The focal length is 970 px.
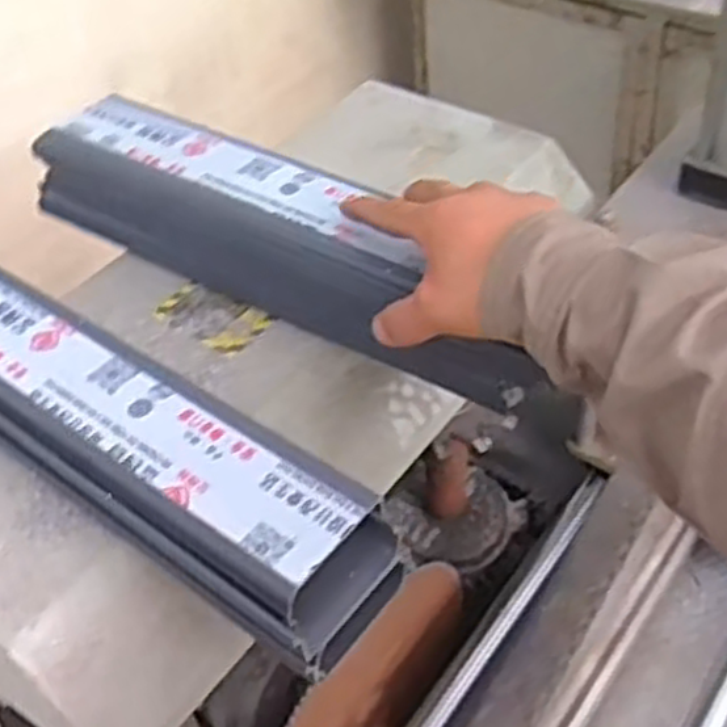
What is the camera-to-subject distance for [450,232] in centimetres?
51.3

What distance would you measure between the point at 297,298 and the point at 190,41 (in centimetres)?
106.1

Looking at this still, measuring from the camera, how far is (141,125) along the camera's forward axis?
71.3 centimetres

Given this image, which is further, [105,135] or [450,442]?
[450,442]

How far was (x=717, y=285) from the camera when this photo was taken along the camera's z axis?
427 millimetres

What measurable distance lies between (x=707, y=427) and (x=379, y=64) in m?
1.614

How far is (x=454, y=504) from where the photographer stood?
100.6cm

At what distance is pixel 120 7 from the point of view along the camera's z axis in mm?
1436

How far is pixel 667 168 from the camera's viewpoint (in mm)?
802

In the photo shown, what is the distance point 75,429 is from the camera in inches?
21.29

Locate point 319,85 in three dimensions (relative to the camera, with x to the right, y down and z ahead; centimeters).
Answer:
(-8.3, -52.0, 179.9)

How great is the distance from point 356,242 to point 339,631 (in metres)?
0.231

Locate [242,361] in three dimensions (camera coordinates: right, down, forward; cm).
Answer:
(-8.1, -0.2, 65.1)

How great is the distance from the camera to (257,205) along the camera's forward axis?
62.8cm

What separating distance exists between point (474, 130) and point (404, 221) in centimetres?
31.6

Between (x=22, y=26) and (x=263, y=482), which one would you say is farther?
(x=22, y=26)

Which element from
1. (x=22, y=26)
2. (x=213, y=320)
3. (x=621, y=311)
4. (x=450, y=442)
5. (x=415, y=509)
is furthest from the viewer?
(x=22, y=26)

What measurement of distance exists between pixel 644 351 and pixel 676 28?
1.181 meters

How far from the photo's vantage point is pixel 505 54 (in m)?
1.676

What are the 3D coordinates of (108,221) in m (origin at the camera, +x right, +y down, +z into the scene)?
(-0.194, -0.108, 0.737)

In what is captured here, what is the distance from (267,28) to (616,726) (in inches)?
49.86

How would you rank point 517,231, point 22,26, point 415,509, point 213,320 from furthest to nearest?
point 22,26 → point 415,509 → point 213,320 → point 517,231

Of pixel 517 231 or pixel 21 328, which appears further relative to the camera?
pixel 21 328
